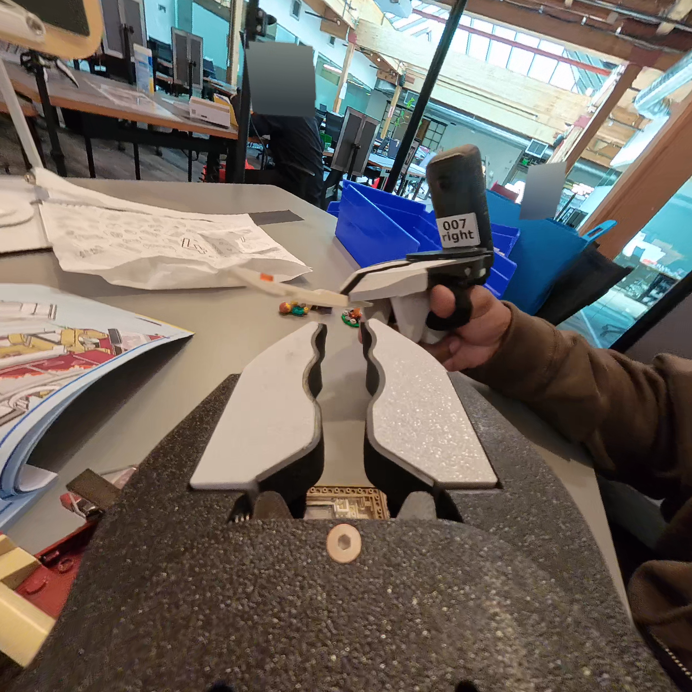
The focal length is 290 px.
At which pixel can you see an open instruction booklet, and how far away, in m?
[75,359], 0.162 m

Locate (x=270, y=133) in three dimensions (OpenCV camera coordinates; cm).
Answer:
(-49.8, -139.3, 190.6)

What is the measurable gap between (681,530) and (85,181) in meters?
0.809

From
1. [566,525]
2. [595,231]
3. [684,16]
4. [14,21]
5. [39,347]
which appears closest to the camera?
[566,525]

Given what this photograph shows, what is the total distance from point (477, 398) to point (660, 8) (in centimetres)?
666.7

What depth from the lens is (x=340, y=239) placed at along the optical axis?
585 mm

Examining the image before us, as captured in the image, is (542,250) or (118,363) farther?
(542,250)

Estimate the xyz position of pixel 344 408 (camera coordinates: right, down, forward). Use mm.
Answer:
(-1, 55, 257)

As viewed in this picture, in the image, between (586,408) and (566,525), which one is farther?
(586,408)

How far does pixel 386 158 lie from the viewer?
4878 millimetres

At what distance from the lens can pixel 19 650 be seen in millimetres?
69

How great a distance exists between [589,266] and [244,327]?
3.224 feet

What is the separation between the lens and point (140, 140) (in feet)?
4.685

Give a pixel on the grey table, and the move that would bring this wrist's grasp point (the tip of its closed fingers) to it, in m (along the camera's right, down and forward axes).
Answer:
[232,337], offset (-0.109, 0.001, 0.135)

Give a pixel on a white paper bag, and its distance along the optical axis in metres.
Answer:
(157, 243), 0.337 metres

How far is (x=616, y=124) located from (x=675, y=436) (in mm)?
7197

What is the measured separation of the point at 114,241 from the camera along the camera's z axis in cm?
31.1

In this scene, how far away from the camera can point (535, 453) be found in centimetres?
6.9

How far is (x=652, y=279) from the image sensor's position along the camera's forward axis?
377.5 centimetres

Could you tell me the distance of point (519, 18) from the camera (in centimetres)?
420.8
